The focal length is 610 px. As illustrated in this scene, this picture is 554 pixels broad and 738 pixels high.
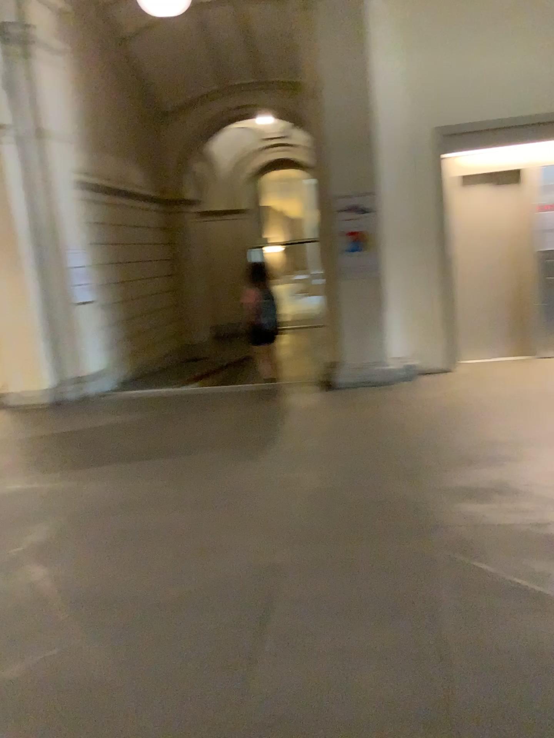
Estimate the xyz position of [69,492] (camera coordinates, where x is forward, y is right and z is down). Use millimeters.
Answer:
(4418, -1485, 951)

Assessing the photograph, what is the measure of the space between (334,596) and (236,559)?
0.64m

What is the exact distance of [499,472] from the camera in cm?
396

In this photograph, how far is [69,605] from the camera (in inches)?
114

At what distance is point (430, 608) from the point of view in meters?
2.59

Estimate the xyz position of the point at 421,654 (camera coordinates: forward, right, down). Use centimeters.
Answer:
(232, 55, 111)

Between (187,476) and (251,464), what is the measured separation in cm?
48

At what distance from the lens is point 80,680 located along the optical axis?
2359 mm

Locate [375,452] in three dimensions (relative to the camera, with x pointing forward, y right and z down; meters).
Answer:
(4.58, 0.74, 0.68)

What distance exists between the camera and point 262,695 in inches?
86.3

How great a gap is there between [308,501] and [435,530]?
85 centimetres

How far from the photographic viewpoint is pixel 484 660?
7.39ft

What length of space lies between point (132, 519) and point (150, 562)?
0.63m

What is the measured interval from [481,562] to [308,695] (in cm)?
116

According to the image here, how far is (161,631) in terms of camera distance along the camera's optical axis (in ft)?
8.60

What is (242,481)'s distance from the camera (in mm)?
4305

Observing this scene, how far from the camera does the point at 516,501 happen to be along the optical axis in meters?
3.52
